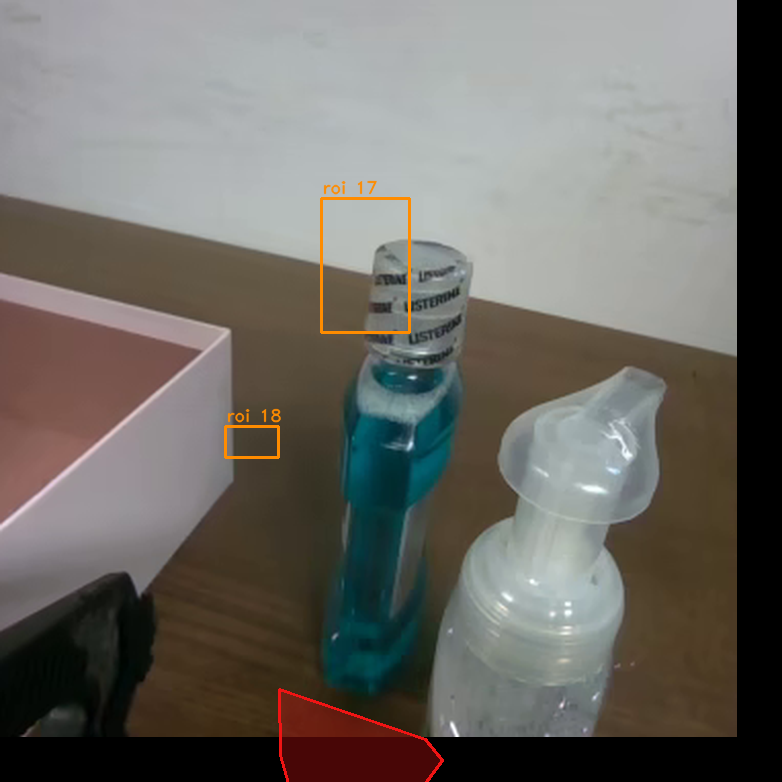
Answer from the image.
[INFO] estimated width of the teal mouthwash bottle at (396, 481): 0.032 meters
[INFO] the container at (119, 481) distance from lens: 0.249 meters
